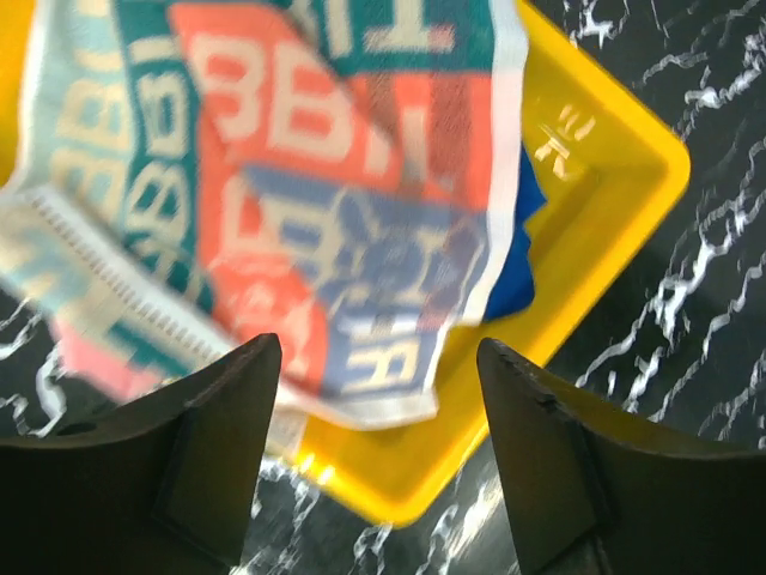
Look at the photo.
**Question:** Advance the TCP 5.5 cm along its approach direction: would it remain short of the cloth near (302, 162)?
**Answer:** yep

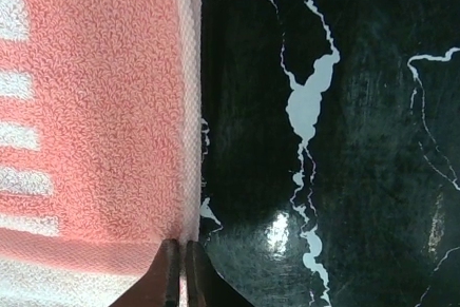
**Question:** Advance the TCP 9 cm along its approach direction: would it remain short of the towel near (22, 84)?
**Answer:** nope

